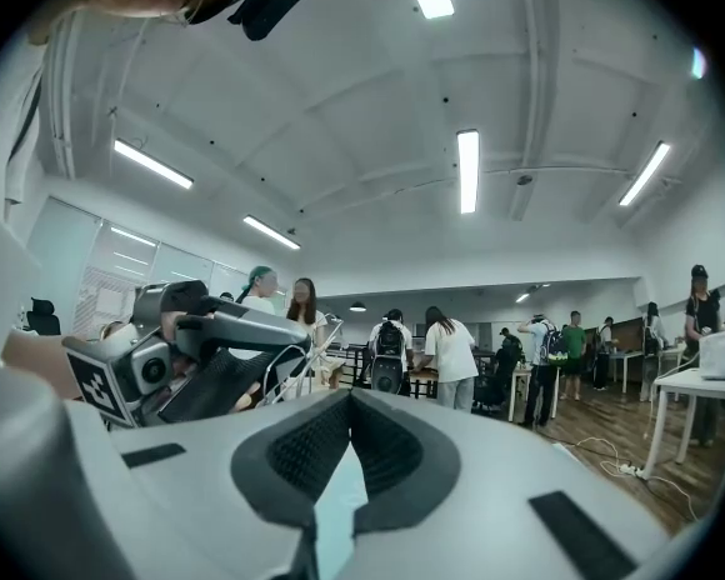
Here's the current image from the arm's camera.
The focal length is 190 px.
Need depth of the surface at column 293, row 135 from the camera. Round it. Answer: around 2.18 m
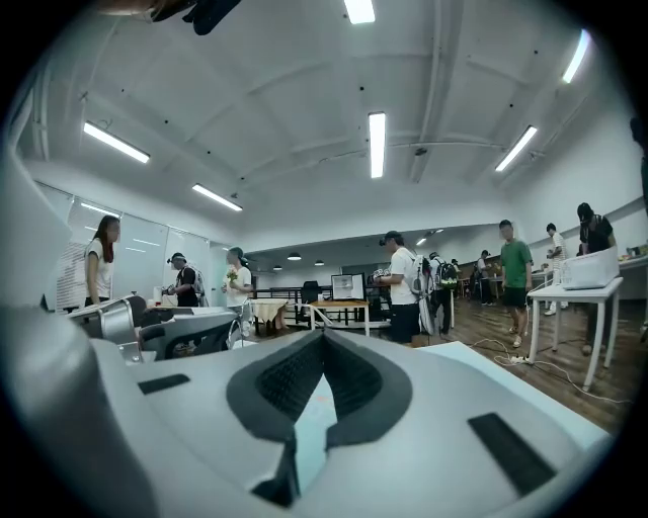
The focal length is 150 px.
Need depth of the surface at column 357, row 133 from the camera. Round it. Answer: around 2.33 m
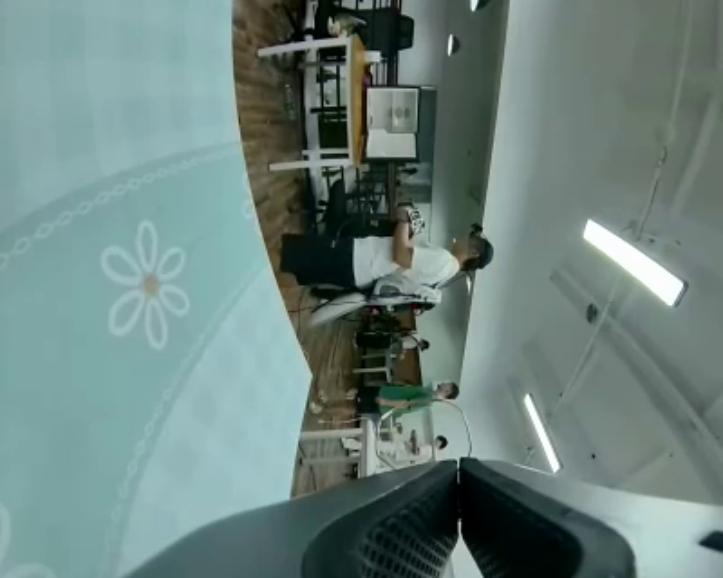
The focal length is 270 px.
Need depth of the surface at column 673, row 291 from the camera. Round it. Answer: around 0.99 m
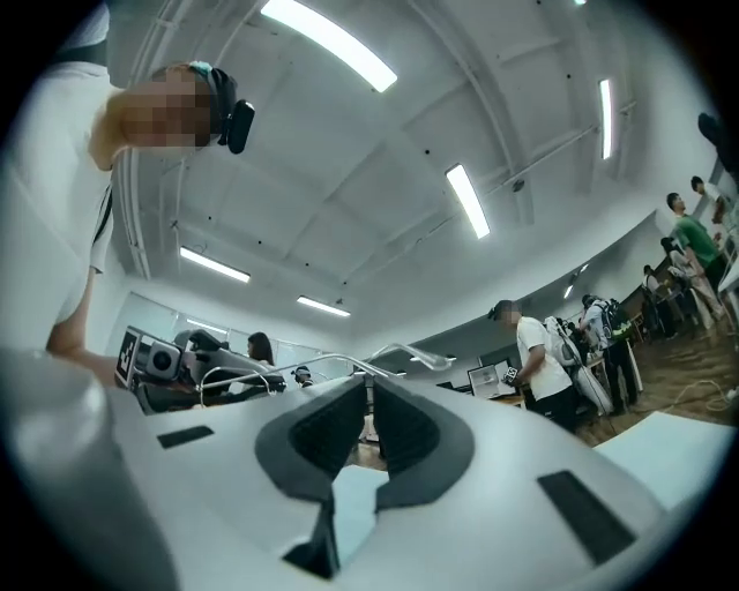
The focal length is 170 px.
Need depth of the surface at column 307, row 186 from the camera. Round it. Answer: around 2.35 m
